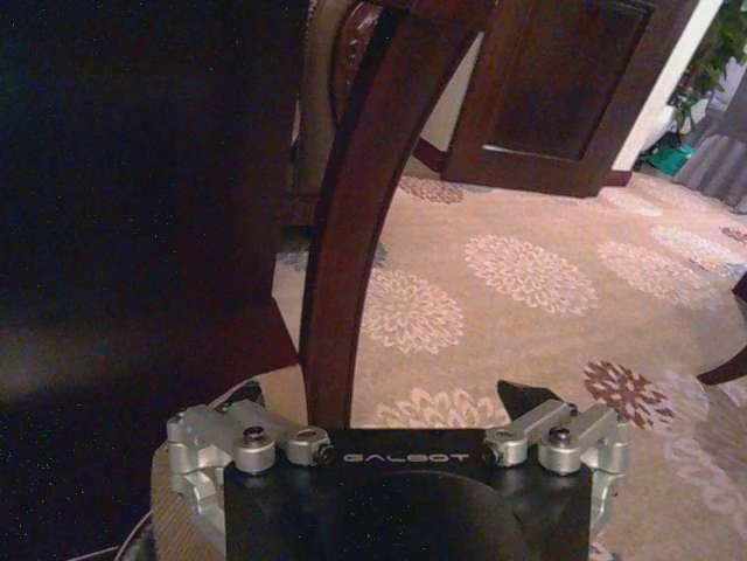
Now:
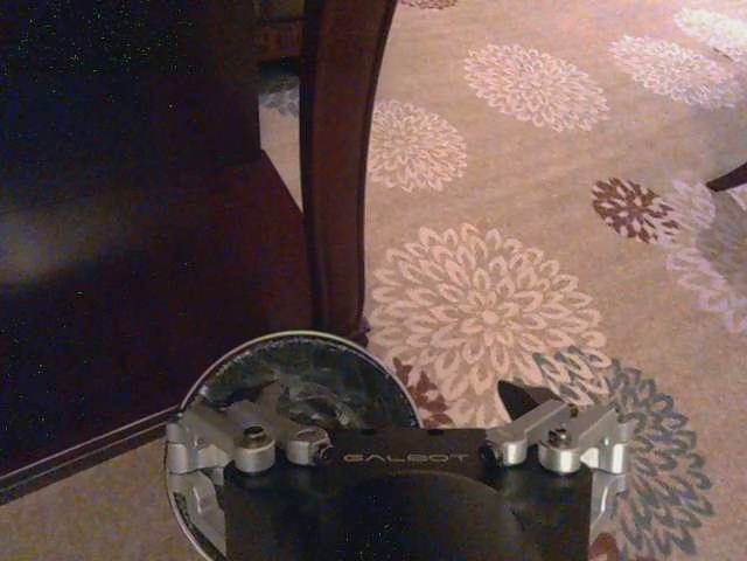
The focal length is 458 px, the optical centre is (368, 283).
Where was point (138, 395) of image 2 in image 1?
[90, 526]
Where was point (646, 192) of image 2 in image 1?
[637, 377]
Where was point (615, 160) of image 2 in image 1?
[606, 345]
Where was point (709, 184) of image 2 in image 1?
[699, 377]
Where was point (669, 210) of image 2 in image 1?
[662, 398]
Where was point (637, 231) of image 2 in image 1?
[631, 416]
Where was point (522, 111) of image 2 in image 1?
[517, 292]
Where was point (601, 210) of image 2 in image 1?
[594, 391]
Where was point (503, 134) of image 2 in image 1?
[499, 311]
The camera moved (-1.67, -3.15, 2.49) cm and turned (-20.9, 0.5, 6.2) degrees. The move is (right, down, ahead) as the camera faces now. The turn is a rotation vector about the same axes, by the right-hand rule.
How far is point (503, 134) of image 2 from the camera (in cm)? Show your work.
In image 1: (499, 311)
Lens distortion: small
Without the rotation = (499, 311) rotated by (20.9, -0.5, -6.2) degrees = (494, 125)
Shift in x = 494 - 503 = -9 px, too small to triangulate
Depth by eye ~ 115.3 cm
